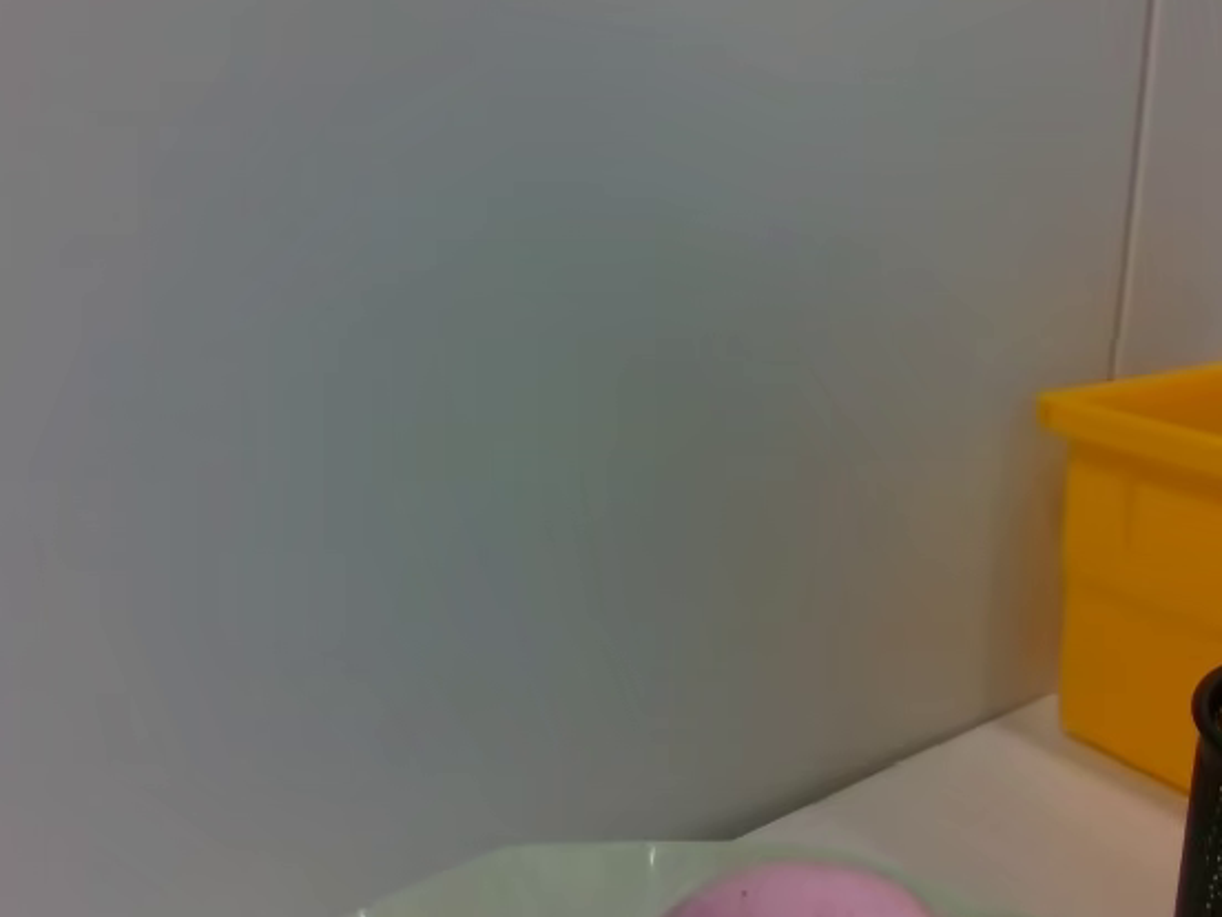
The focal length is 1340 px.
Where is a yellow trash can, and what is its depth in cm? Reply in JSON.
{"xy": [1145, 435], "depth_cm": 40.5}
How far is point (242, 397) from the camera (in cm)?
29.6
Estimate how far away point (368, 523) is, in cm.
32.1
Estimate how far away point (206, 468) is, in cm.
29.5
